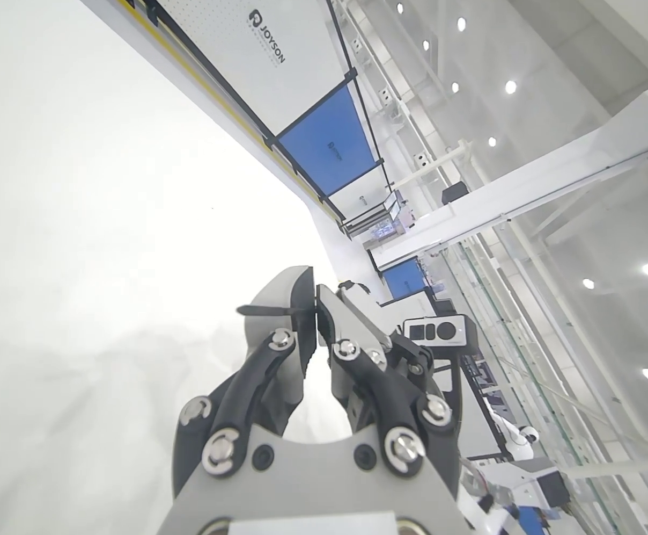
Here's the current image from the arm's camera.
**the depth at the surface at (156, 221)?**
0.24 m

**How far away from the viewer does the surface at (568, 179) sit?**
2.45 m

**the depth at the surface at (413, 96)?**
5.04 m

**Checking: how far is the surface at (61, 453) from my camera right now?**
0.11 m

